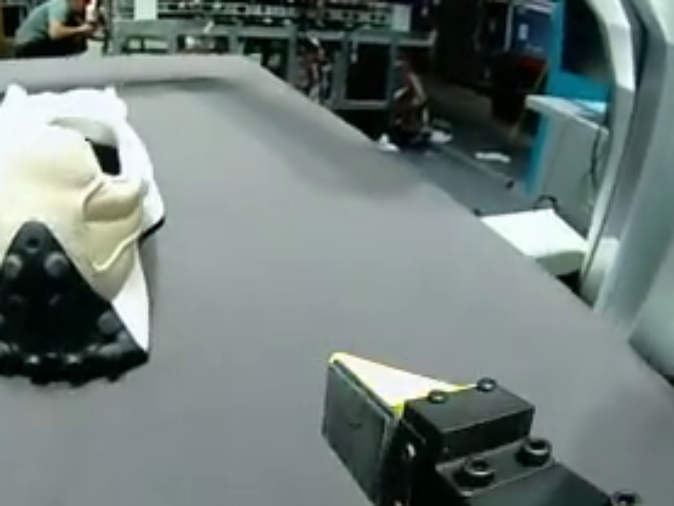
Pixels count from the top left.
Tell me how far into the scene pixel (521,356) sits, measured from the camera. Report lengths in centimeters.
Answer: 30 cm
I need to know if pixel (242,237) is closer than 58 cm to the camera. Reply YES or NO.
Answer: YES
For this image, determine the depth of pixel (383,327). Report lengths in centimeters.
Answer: 31 cm
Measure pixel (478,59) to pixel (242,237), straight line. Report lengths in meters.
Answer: 4.64 m
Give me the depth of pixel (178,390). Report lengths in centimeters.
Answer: 24 cm
